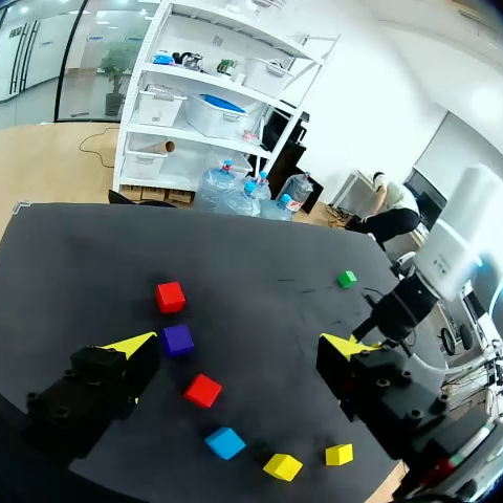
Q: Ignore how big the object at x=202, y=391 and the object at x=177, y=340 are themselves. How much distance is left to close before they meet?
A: 3.2 centimetres.
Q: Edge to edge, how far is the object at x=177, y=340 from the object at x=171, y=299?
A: 2.9 centimetres.
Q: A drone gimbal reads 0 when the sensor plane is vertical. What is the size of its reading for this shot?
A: 39°.
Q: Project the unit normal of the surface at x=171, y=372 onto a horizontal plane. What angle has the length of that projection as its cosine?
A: 90°.
